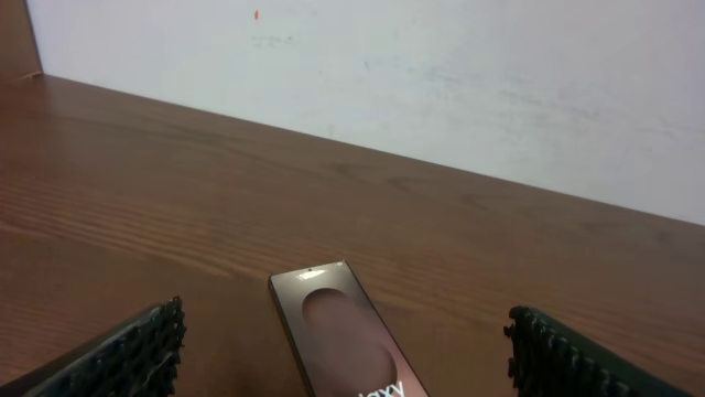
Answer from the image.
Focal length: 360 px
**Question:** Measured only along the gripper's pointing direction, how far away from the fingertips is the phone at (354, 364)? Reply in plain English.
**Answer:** The forward distance from the fingertips along the approach axis to the phone at (354, 364) is 11.0 centimeters.

